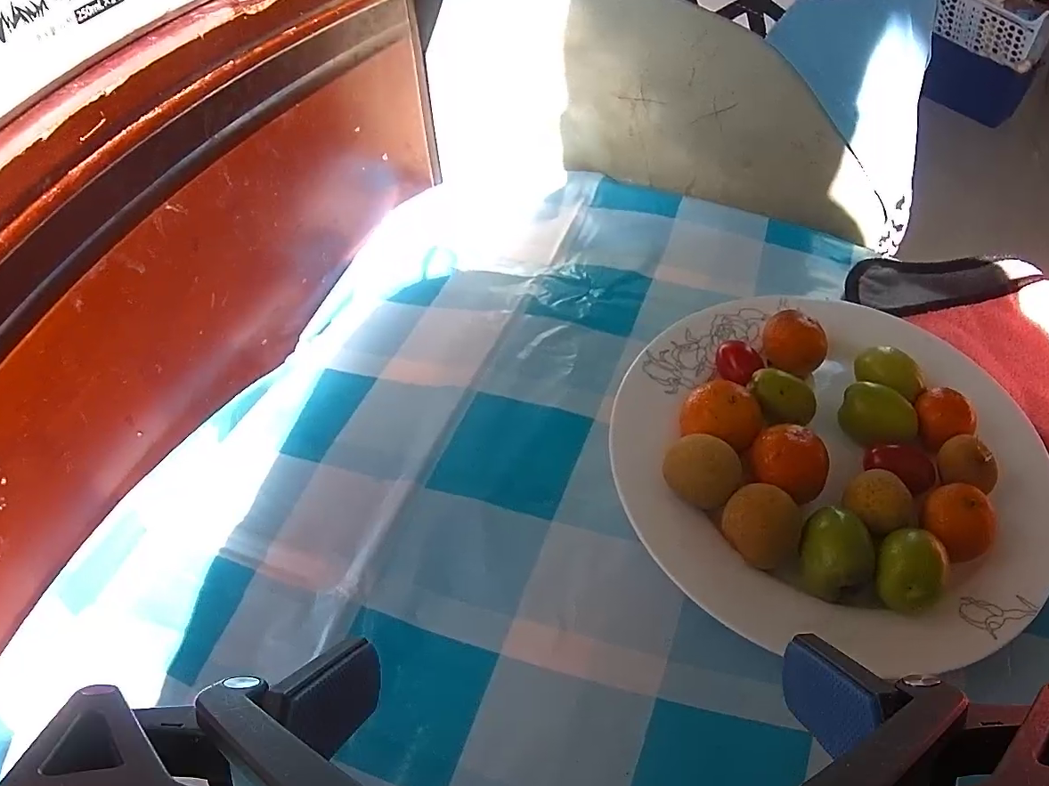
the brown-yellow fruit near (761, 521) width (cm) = 3
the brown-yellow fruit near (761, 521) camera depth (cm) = 22
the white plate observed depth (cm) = 22
